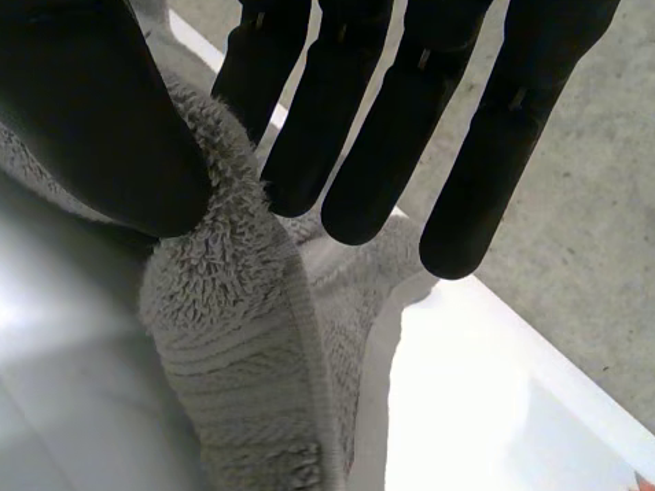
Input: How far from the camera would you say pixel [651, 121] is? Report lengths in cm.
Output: approx. 53.4 centimeters
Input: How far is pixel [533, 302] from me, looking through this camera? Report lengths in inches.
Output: approx. 23.1 inches
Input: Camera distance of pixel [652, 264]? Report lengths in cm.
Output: approx. 54.1 centimeters
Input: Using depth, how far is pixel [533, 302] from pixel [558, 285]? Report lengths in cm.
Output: approx. 3.0 centimeters
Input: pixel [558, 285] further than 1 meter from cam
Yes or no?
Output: no
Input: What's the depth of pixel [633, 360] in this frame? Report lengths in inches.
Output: approx. 21.8 inches
